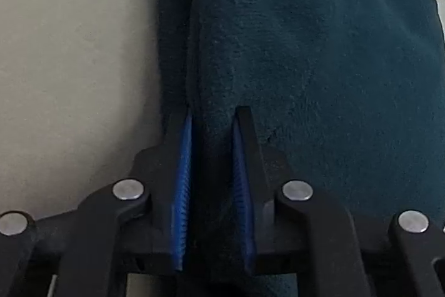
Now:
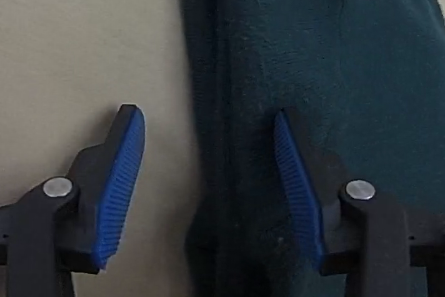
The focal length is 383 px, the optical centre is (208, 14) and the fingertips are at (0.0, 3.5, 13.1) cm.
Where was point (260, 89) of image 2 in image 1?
[229, 97]
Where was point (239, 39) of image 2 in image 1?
[210, 43]
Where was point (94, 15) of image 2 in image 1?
[69, 19]
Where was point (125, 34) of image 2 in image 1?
[99, 38]
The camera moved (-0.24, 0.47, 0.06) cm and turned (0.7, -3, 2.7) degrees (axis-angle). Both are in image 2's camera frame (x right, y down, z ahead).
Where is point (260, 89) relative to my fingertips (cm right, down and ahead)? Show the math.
Match in image 1: (229, 97)
Lens distortion: small
Without the rotation = (229, 97) rotated by (-0.7, 3, -2.7) degrees = (253, 101)
Parallax in y = 101 - 89 = 12 px
Pixels from centre = 101 - 14 = 87 px
Depth = (focal length * move down - pixels from centre * move ahead) / parallax = (383 * 0.47 - 87 * 0.06) / 12 = (180.01 - 5.22) / 12 = 174.79 / 12 = 14.6 cm
Right of the camera = (x - centre x) * depth / focal length = (260 - 208) * 14.6 / 383 = 2.0 cm
Down from the camera = (y - centre y) * depth / focal length = (89 - 14) * 14.6 / 383 = 2.9 cm
From the fingertips = (right, down, depth) - fingertips = (2.0, 2.9, 14.6) - (0.0, 3.5, 13.1) = (2.0, -0.6, 1.5) cm
Between the fingers? no
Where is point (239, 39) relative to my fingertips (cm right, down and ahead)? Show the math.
Match in image 1: (210, 43)
Lens distortion: small
Without the rotation = (210, 43) rotated by (-0.7, 3, -2.7) degrees = (232, 47)
Parallax in y = 47 - 39 = 8 px, too small to triangulate
Estimated depth: about 14.4 cm
Right of the camera = (x - centre x) * depth / focal length = (239 - 208) * 14.4 / 383 = 1.2 cm
Down from the camera = (y - centre y) * depth / focal length = (39 - 14) * 14.4 / 383 = 0.9 cm
From the fingertips = (right, down, depth) - fingertips = (1.2, 0.9, 14.4) - (0.0, 3.5, 13.1) = (1.2, -2.6, 1.3) cm
Between the fingers? no
